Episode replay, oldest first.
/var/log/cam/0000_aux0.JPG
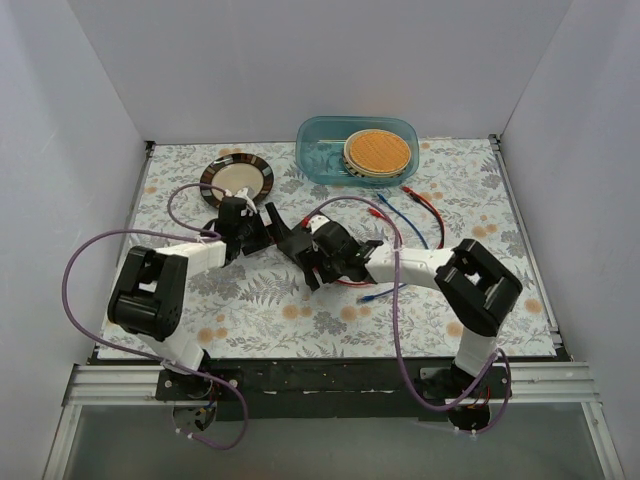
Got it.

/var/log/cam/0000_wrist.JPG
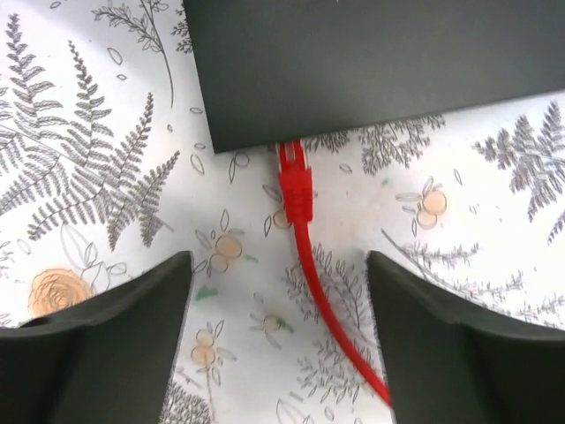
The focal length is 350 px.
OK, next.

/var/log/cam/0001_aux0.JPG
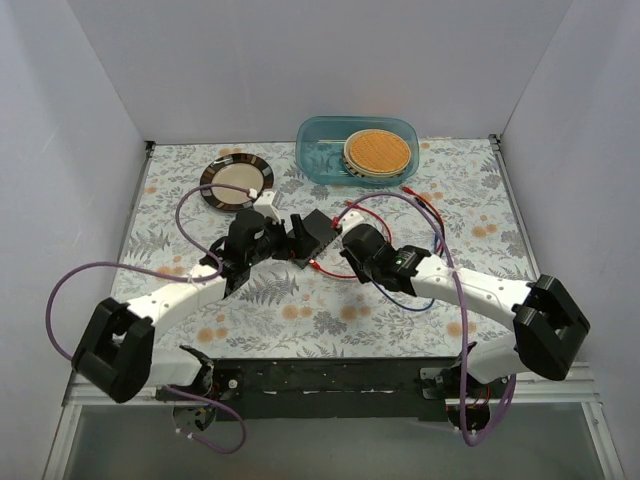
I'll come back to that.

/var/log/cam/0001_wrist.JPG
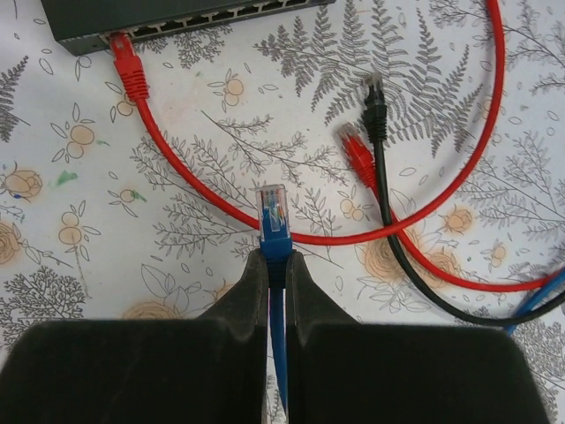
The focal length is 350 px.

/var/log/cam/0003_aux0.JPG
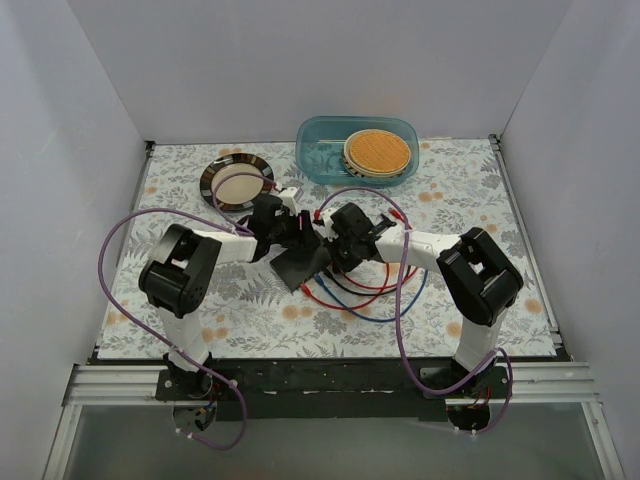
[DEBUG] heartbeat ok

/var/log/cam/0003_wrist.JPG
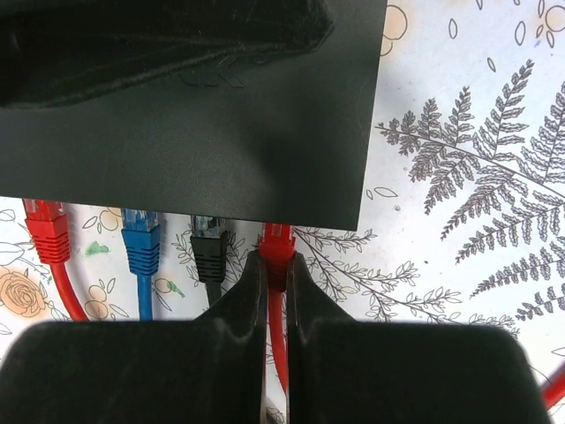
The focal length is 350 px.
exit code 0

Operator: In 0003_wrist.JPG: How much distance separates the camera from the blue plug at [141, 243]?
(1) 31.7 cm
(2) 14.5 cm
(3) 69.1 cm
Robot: (2)
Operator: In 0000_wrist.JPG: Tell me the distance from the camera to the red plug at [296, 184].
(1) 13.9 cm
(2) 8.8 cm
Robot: (1)
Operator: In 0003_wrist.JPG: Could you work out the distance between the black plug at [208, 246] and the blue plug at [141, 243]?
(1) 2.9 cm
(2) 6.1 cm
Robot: (1)
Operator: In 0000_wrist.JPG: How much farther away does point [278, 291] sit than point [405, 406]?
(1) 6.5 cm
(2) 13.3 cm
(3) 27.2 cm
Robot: (1)
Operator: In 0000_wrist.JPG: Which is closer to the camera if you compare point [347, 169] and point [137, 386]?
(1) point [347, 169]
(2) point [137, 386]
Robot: (2)
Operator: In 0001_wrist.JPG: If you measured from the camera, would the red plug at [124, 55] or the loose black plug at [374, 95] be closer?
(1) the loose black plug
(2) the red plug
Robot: (2)
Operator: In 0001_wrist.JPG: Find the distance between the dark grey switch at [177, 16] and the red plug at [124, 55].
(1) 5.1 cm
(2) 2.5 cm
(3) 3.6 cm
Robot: (3)
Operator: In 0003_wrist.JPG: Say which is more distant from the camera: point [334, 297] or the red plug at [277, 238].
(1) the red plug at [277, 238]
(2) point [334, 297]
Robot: (2)
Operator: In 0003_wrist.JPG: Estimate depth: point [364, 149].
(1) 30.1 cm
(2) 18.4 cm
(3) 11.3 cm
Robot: (3)
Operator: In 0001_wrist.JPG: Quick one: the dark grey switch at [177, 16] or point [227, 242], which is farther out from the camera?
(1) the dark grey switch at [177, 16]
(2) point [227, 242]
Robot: (2)
